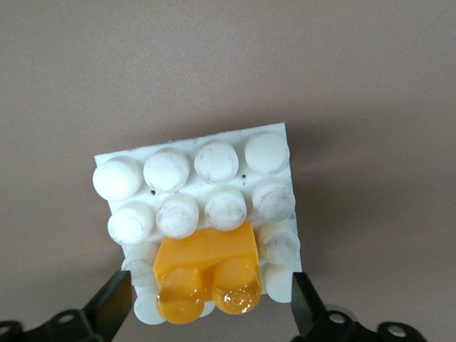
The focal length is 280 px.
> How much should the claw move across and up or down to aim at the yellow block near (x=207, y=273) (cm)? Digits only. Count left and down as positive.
0.3, -0.5
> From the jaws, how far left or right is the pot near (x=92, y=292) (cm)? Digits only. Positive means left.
not visible
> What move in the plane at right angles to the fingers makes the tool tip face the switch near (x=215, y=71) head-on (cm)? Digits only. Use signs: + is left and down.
not in this picture
